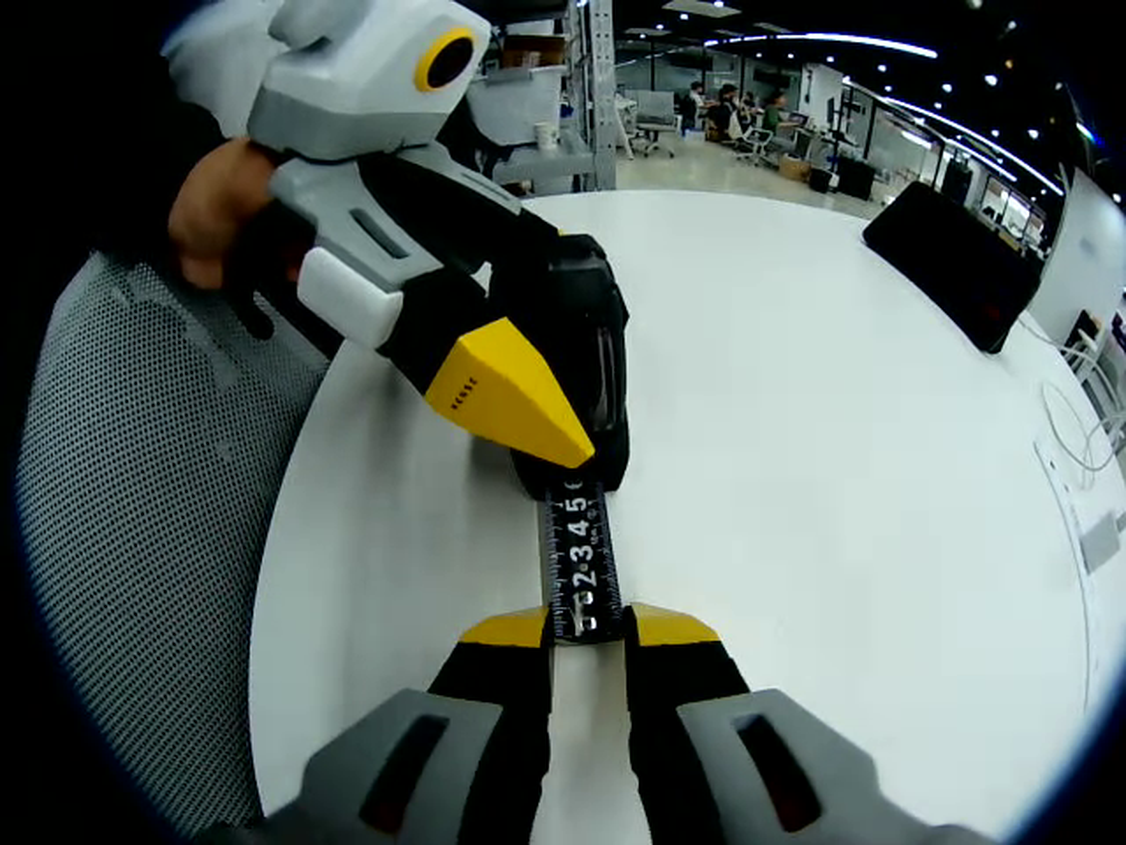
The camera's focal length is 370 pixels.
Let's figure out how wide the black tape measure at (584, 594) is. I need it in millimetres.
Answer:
around 22 mm
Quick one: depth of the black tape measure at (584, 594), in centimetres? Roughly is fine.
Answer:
around 12 cm
